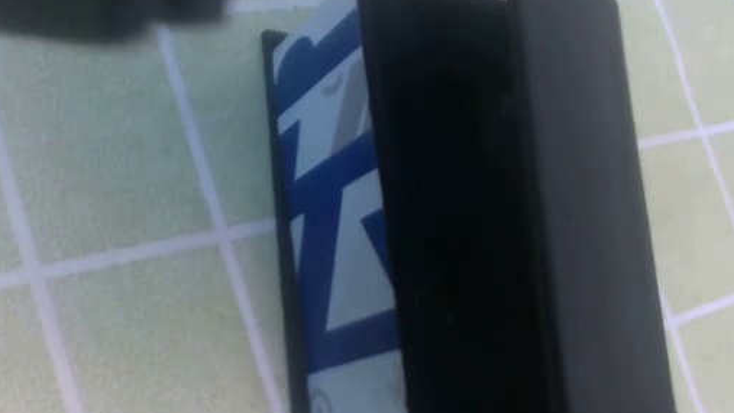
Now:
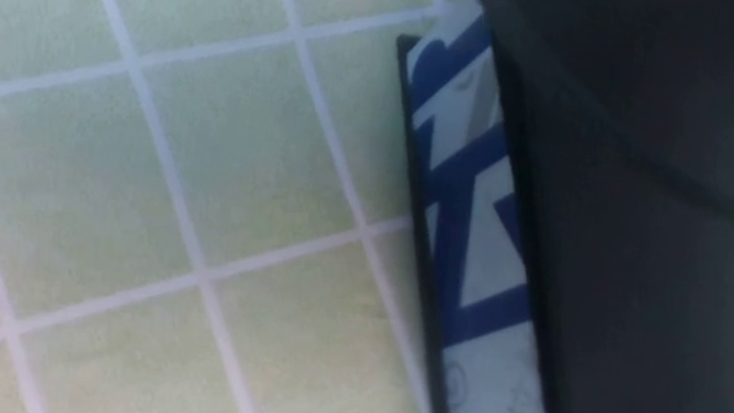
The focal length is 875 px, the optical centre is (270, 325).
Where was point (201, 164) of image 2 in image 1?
[39, 145]
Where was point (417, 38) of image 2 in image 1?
[284, 34]
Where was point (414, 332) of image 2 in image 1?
[274, 346]
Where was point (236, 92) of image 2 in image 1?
[83, 67]
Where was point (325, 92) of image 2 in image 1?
[184, 77]
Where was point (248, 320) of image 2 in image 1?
[87, 326]
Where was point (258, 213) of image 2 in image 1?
[104, 205]
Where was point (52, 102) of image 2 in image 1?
out of view
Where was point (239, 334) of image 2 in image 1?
[76, 341]
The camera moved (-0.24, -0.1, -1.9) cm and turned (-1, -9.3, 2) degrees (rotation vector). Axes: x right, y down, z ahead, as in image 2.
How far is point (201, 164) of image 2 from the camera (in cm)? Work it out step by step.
Same point in image 1: (39, 145)
Lens distortion: small
With the camera's turn undone = (39, 145) rotated by (1, 9.3, -2) degrees = (179, 140)
Disparity in y = 140 - 164 = -24 px
Pixels from centre = 140 - 325 = -185 px
Depth = (focal length * move down - pixels from centre * move ahead) / disparity = (875 * (-0.1) - (-185) * (-1.9)) / (-24) = (-87.5 - 351.5) / (-24) = -439 / (-24) = 18.3 cm
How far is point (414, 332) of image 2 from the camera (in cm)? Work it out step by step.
Same point in image 1: (274, 346)
Lens distortion: small
With the camera's turn undone = (274, 346) rotated by (1, 9.3, -2) degrees = (418, 328)
Disparity in x = 418 - 414 = 4 px, too small to triangulate
Depth ~ 19.0 cm
